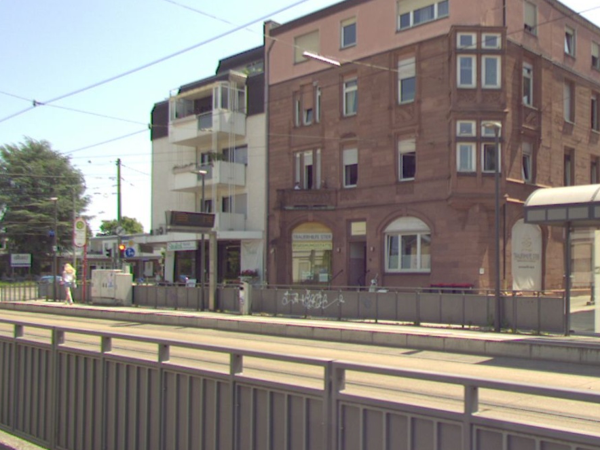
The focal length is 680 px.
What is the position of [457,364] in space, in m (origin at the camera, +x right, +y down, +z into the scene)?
(2.92, 2.53, 12.25)

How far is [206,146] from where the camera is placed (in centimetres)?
4186

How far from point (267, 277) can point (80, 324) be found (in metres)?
14.3

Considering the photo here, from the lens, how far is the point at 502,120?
27025 mm

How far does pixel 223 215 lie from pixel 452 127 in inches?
693

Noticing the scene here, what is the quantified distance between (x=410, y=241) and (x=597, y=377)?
23.2 metres

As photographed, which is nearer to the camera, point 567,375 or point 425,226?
point 567,375

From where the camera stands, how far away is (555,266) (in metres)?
31.1

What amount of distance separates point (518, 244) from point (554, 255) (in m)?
3.29

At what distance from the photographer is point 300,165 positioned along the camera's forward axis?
117 feet

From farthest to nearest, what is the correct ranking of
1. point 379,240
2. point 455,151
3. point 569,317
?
point 379,240, point 455,151, point 569,317

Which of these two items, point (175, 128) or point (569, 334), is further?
point (175, 128)

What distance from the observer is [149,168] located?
47.0 metres

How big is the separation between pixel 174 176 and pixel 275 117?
7.59 metres

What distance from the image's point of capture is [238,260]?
39055mm

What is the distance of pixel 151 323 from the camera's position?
2208 centimetres

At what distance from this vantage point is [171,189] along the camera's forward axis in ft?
136

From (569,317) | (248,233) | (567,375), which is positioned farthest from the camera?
(248,233)

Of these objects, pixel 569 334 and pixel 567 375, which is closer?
pixel 567 375

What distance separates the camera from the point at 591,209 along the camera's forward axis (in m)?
11.6

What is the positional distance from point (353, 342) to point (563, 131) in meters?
21.7

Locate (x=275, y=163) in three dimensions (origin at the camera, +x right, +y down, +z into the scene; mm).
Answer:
(-1187, -3180, 37096)

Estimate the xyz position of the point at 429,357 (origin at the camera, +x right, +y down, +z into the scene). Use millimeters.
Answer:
(2590, 2566, 13235)
